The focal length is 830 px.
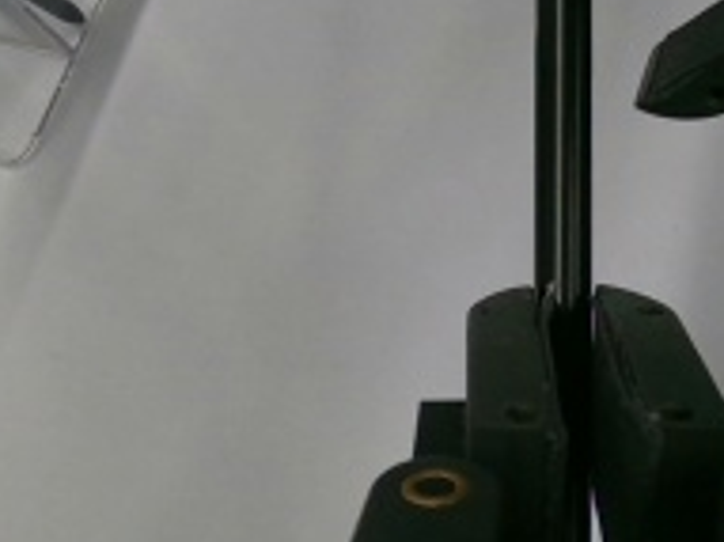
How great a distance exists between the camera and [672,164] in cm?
23.2

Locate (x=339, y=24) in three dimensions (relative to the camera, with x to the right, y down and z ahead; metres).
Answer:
(-0.006, -0.080, 0.276)

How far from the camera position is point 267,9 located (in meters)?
0.285

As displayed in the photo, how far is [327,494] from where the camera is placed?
23.0 cm

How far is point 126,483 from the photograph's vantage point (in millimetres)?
247

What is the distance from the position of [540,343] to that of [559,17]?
0.035m

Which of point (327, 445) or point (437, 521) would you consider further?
point (327, 445)

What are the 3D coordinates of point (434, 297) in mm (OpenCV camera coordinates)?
(22, 8, 239)

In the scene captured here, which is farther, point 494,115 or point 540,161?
point 494,115

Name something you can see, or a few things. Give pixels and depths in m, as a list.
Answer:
- thin black stick (562,85): 0.087 m

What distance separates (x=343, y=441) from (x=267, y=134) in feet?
0.332

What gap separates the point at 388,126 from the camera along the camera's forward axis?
0.854ft

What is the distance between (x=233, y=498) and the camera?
23.7cm

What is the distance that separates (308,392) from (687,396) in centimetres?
17.3

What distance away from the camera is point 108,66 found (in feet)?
0.967

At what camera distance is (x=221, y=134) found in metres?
0.275

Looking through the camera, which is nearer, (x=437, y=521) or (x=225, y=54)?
(x=437, y=521)

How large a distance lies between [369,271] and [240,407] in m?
0.054
